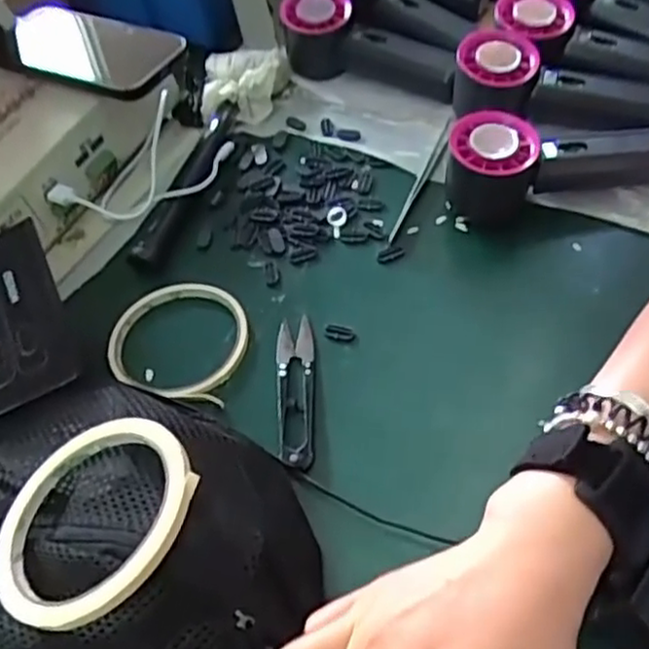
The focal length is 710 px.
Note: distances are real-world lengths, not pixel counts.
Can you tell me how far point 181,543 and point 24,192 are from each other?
0.957 ft

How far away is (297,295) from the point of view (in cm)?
46.7

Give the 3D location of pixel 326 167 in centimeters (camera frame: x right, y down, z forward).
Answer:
(0.2, -11.8, 52.8)

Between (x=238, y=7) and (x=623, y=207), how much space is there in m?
0.37

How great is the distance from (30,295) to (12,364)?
4.5 cm

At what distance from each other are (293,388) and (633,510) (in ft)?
0.66

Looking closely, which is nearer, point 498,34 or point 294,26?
point 498,34

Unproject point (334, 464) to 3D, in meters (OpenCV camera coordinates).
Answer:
(0.006, 0.076, 0.389)

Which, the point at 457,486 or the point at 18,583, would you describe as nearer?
the point at 18,583

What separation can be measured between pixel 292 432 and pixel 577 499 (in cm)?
17.2

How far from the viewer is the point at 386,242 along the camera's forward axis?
477 mm

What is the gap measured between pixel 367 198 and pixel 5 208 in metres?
0.24

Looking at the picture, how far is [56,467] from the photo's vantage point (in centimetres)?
35.5

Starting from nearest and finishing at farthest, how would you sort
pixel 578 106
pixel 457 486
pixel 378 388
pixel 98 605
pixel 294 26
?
pixel 98 605 → pixel 457 486 → pixel 378 388 → pixel 578 106 → pixel 294 26

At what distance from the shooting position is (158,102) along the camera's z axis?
501 millimetres

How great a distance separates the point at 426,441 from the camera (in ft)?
1.33

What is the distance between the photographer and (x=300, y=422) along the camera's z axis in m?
0.41

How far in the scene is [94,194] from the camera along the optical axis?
1.767 ft

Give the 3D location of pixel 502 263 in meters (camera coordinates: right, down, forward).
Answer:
(0.120, -0.041, 0.473)

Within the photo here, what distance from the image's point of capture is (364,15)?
0.58 meters

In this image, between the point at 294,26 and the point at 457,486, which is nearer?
the point at 457,486

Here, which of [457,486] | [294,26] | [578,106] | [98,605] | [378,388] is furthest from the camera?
[294,26]

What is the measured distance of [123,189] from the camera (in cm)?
55.0
